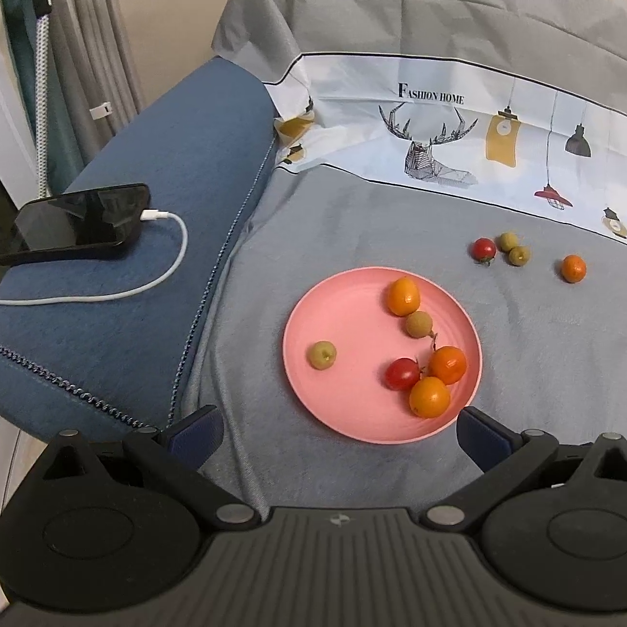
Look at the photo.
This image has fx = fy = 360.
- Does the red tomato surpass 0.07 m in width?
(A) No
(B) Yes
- A
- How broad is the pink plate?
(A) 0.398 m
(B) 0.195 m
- B
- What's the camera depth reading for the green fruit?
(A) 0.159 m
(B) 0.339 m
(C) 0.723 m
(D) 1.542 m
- B
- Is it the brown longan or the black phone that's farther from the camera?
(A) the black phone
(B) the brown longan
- B
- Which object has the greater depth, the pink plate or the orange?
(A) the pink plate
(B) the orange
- B
